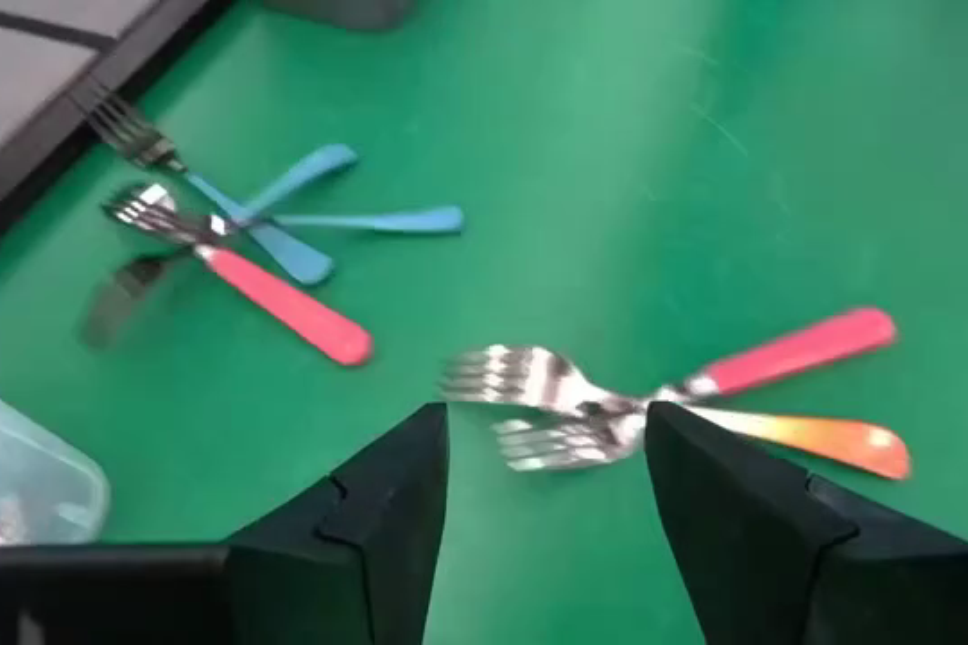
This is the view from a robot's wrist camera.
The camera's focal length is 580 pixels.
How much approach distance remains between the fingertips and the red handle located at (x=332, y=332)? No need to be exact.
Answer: 0.16 meters
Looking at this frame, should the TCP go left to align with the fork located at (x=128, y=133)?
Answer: yes
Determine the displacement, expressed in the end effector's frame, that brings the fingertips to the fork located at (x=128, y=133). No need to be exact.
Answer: left 0.23 meters, up 0.05 meters, forward 0.27 meters
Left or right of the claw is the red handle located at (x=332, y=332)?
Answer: left
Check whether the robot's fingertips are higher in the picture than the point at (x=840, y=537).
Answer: yes
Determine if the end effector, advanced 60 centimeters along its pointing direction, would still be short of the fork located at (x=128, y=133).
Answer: no
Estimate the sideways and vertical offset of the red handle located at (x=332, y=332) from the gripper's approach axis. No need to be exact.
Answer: left 0.09 meters, down 0.04 meters
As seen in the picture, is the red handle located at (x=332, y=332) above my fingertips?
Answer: yes
